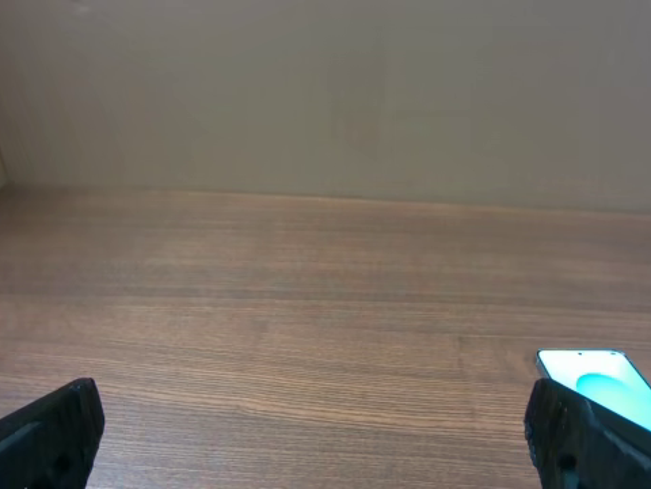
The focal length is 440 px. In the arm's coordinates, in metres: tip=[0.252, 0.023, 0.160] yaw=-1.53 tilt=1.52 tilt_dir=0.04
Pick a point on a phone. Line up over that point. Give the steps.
Phone: at (597, 372)
Spot straight below the gripper: below the image
Offset right in the image ≈ 0.210 m
Offset up in the image ≈ 0.174 m
Image right, in the arm's axes = (cos(yaw), sin(yaw)) = (cos(-1.53), sin(-1.53)) = (0.041, -0.999)
Image up, in the arm's axes = (-sin(yaw), cos(yaw)) = (0.999, 0.041)
Move = offset right * image right + offset up * image up = 0.210 * (0.041, -0.999) + 0.174 * (0.999, 0.041) = (0.182, -0.203) m
New position = tip + move = (0.252, 0.023) + (0.182, -0.203) = (0.434, -0.180) m
Distance to move = sqrt(0.182^2 + (-0.203)^2) = 0.273 m
Already lined up (within 0.02 m)? 0.273 >= 0.02, so no
